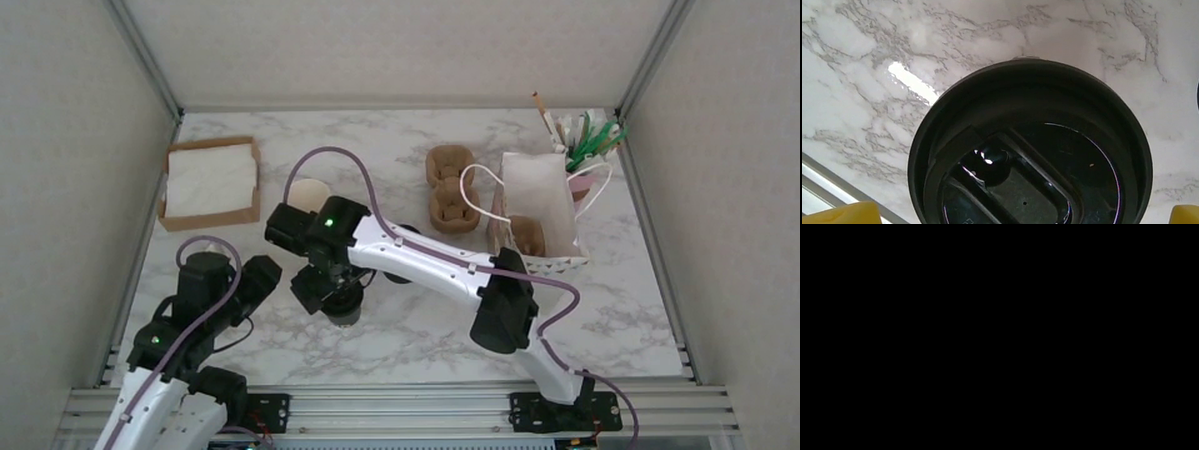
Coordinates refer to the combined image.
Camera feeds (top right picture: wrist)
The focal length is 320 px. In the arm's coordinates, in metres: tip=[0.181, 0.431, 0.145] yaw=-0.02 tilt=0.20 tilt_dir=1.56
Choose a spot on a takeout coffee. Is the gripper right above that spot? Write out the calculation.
Takeout coffee: pixel (1031, 175)
Spot straight below the gripper: (1025, 202)
Offset right in the image ≈ 0.002 m
Offset up in the image ≈ 0.009 m
Image right, in the arm's axes = (cos(yaw), sin(yaw)) = (cos(-0.02), sin(-0.02)) = (1.000, -0.020)
Image up, in the arm's axes = (-sin(yaw), cos(yaw)) = (0.020, 1.000)
Move = offset right × image right + offset up × image up = 0.002 × (1.000, -0.020) + 0.009 × (0.020, 1.000) = (0.002, 0.009) m
Target = tip + move = (0.181, 0.431) + (0.002, 0.009) = (0.183, 0.440) m
Length of the move = √(0.002² + 0.009²) = 0.009 m
Lined up (within 0.02 m)? 0.009 < 0.02, so yes
